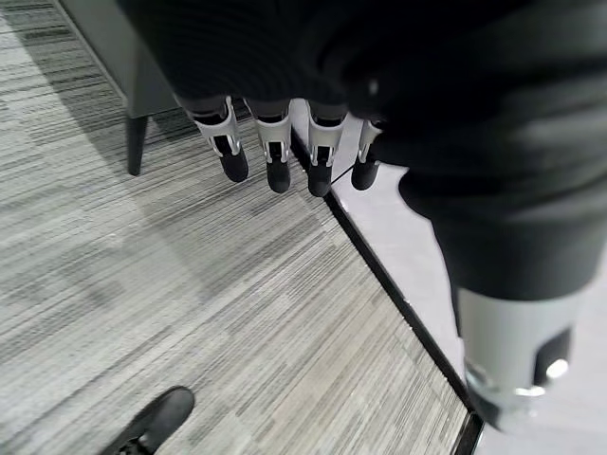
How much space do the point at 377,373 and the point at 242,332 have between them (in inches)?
17.00

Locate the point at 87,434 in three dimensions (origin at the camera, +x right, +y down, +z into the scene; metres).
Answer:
(-0.370, 0.317, 0.491)

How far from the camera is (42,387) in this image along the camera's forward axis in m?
0.475

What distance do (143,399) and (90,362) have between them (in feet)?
0.373

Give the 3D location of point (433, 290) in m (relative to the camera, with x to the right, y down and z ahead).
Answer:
(0.352, 0.132, 0.847)

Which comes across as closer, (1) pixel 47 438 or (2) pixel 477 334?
(2) pixel 477 334

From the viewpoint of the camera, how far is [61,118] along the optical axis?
0.618 meters

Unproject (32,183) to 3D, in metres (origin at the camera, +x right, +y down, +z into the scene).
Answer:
(-0.516, -0.113, 0.551)

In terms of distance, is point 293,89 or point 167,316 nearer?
point 293,89

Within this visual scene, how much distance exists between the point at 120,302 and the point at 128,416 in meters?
0.202

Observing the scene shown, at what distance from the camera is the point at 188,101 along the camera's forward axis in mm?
98

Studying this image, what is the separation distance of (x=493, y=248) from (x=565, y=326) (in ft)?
0.103

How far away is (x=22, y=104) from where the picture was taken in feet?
1.920

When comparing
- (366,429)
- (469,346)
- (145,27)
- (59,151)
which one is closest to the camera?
(145,27)

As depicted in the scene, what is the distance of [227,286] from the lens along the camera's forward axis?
691mm

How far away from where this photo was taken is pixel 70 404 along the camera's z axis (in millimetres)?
490

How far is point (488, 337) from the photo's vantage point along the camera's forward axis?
8.6cm

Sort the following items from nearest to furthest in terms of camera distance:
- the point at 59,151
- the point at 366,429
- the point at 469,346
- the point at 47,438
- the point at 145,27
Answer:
1. the point at 145,27
2. the point at 469,346
3. the point at 47,438
4. the point at 59,151
5. the point at 366,429

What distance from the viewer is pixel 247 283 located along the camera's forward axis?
2.365 ft

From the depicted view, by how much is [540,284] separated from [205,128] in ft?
0.441

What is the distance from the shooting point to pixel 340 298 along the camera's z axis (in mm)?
868

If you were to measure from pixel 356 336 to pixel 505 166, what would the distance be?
0.857m
